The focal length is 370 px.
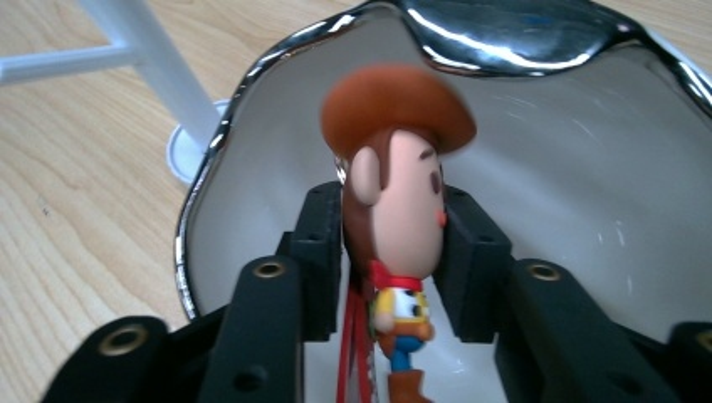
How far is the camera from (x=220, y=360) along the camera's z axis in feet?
0.166

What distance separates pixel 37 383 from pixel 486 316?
21.1cm

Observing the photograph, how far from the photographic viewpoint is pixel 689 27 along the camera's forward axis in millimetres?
211

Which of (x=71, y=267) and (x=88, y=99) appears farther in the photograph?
(x=88, y=99)

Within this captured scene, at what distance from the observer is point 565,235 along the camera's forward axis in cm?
12.6

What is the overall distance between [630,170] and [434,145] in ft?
0.171

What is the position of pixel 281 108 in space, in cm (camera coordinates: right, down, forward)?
(-2.3, -2.9, 11.3)

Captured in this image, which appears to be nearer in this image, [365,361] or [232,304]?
[232,304]

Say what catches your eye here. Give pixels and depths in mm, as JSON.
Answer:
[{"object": "white bowl", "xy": [573, 160], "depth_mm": 111}, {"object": "cowboy figurine", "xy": [395, 220], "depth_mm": 83}]

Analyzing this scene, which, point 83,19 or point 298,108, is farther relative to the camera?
point 83,19

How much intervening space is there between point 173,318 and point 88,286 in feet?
0.182

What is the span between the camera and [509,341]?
0.232 ft

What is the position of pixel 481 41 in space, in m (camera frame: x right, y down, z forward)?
(0.025, -0.032, 0.072)

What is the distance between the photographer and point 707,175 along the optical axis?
76 millimetres

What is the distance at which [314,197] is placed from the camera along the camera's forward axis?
0.096 meters

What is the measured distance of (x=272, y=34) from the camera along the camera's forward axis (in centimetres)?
25.8

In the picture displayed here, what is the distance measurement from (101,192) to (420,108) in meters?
0.210

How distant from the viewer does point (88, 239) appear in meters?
0.203
